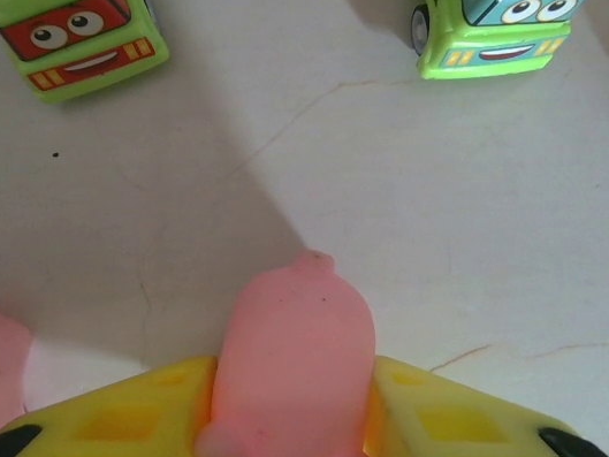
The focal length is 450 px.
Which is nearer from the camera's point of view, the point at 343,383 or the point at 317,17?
the point at 343,383

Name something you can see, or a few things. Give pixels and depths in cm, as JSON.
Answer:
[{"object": "table", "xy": [402, 206], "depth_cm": 10.1}, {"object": "pink figurine", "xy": [291, 357], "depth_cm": 7.7}]

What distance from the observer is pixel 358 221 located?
0.331 ft

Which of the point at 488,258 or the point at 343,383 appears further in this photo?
the point at 488,258

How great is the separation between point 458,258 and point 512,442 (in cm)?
4.5

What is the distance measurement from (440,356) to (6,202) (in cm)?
10.2

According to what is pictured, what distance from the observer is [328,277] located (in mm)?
87

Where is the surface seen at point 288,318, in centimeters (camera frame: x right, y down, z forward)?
(-0.3, 1.6, 8.0)

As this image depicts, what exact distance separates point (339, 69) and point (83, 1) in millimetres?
54

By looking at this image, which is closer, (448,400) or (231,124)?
(448,400)

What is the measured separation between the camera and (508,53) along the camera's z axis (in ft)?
0.304

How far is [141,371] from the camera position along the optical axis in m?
0.097

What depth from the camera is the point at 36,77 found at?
8.7 cm

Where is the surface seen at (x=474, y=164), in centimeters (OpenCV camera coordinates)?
(3.8, -1.4, 10.2)

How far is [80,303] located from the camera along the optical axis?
0.098 meters

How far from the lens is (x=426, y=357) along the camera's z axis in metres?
0.099

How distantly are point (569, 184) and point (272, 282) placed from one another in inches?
2.77

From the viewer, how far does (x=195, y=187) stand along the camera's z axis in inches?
3.94
